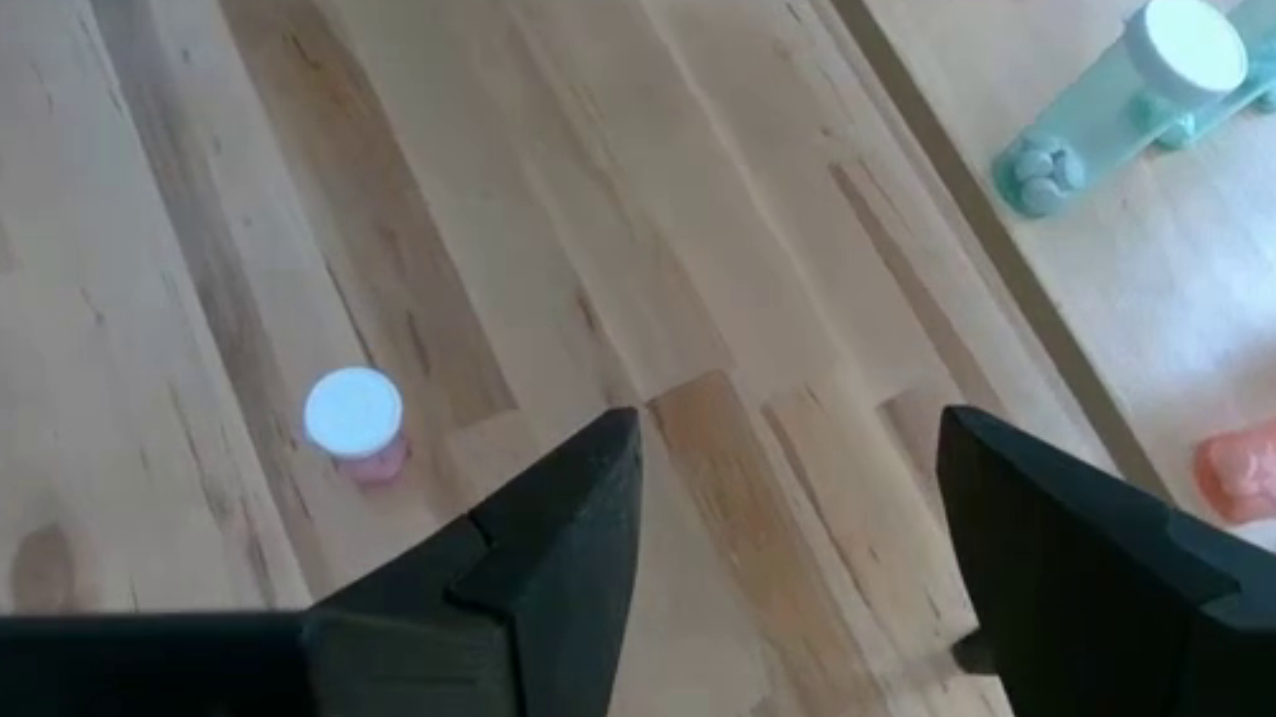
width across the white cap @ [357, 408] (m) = 0.026
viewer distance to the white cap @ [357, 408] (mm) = 240
